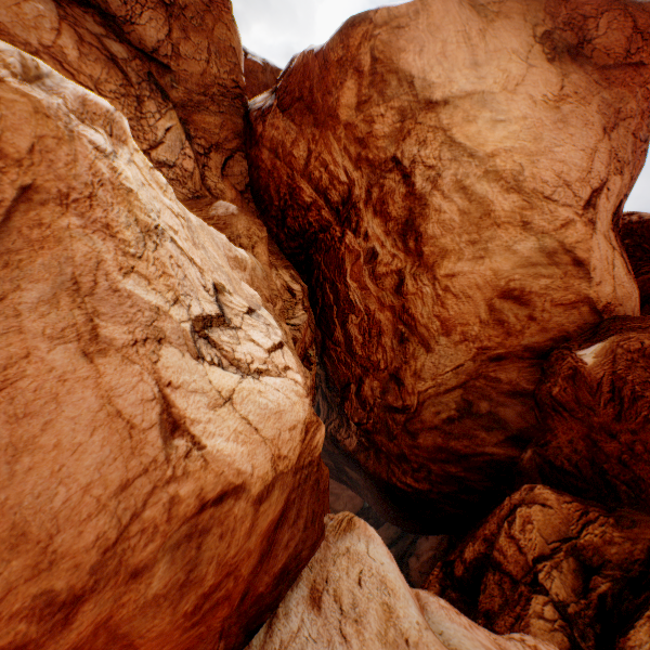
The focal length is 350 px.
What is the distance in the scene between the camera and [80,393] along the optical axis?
415cm

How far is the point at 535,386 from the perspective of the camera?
14.0m

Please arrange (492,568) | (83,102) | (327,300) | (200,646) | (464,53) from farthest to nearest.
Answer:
(327,300) → (464,53) → (492,568) → (200,646) → (83,102)

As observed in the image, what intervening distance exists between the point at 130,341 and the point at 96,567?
262 cm

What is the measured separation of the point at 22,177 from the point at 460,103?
13.2 metres

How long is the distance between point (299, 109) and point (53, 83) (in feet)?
45.7

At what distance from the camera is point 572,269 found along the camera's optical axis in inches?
514

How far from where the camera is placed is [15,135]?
4.04m

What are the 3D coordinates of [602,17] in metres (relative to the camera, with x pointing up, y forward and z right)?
(12.86, 14.08, 11.64)

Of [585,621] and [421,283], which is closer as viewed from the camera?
[585,621]

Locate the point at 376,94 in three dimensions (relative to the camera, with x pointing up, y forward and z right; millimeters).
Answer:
(9124, 13470, 2049)

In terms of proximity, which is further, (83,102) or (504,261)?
(504,261)

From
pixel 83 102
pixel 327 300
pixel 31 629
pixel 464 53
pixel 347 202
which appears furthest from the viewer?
pixel 327 300

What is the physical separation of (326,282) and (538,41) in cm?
1302

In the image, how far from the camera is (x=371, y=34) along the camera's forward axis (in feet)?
41.0

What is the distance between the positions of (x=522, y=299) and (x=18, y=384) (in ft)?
46.1

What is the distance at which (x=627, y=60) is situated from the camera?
566 inches

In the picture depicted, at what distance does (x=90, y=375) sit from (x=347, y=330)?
1365 centimetres

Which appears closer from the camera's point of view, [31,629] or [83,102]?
[31,629]

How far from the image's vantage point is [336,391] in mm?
20244

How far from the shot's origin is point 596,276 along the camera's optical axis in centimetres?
1336

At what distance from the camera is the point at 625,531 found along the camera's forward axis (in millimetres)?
10073

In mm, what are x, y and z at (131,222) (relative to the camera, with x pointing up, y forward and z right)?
(1586, 5330, -2978)
